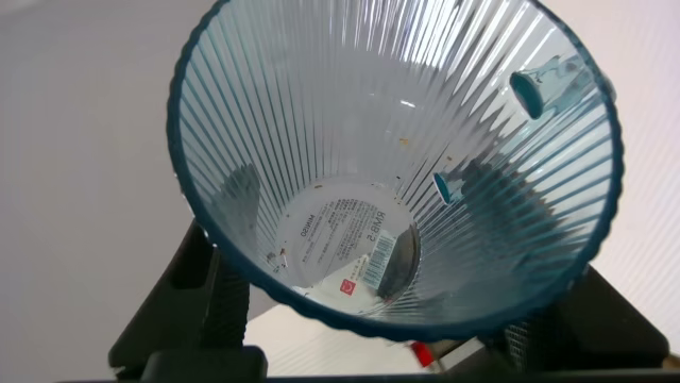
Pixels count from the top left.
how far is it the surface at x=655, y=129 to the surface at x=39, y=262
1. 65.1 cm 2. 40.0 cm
1.
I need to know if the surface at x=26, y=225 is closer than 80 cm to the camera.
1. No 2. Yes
2.
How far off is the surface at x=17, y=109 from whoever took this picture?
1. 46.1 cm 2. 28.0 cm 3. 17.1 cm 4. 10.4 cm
1.
